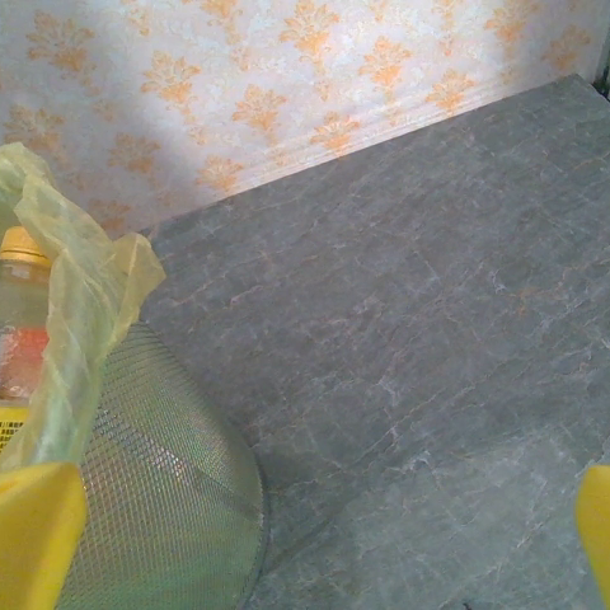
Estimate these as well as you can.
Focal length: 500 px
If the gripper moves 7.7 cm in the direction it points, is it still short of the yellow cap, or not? Yes.
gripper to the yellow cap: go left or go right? Left.
